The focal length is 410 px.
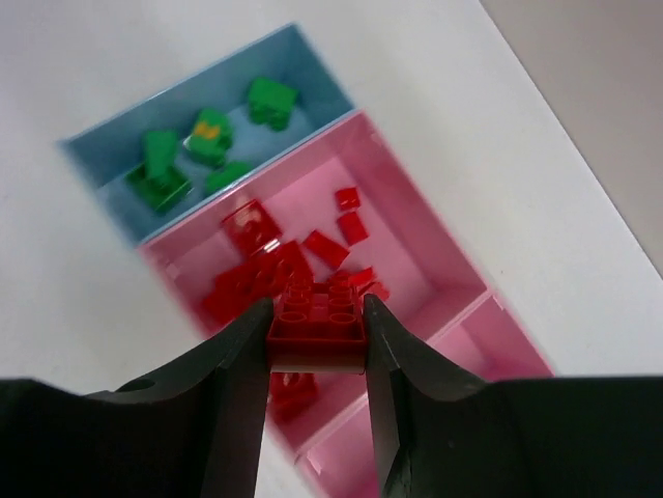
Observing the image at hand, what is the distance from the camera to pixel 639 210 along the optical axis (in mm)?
369

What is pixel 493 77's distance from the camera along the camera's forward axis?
381mm

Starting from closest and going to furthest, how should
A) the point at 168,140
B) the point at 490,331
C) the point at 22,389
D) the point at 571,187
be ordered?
the point at 22,389, the point at 168,140, the point at 490,331, the point at 571,187

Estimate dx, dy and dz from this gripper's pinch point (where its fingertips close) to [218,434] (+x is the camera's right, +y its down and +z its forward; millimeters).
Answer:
(-16, 14, -75)

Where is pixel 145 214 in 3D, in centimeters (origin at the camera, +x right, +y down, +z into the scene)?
(-13.6, -2.7, 29.4)

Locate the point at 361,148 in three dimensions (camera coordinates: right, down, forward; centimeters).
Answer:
(2.0, -7.4, 29.4)

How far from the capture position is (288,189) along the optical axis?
320mm

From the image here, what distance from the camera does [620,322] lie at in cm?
37.1

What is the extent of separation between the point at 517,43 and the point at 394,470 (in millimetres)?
419

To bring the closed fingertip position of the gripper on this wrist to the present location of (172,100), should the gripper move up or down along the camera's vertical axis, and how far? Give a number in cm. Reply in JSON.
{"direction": "up", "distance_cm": 11.5}

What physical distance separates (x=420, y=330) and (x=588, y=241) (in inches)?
8.32

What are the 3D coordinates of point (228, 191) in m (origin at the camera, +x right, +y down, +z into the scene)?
(-0.063, -0.036, 0.244)

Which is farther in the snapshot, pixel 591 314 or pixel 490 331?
pixel 591 314

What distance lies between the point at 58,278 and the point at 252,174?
0.159 m

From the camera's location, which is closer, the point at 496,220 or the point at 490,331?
the point at 490,331

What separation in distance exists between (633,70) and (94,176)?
40.2cm

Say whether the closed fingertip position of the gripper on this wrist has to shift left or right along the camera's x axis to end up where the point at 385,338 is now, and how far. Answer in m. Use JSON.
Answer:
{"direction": "right", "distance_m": 0.018}

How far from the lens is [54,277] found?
281 millimetres

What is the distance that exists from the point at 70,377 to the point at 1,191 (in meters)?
0.138

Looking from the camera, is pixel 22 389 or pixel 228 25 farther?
pixel 228 25

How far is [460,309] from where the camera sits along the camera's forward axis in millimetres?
267

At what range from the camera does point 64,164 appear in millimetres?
293

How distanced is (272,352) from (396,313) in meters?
0.208

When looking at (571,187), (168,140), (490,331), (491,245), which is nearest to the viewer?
(168,140)

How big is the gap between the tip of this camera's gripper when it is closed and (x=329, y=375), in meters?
0.167

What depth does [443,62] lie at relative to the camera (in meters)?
0.372

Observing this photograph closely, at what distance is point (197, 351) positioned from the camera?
0.095 metres
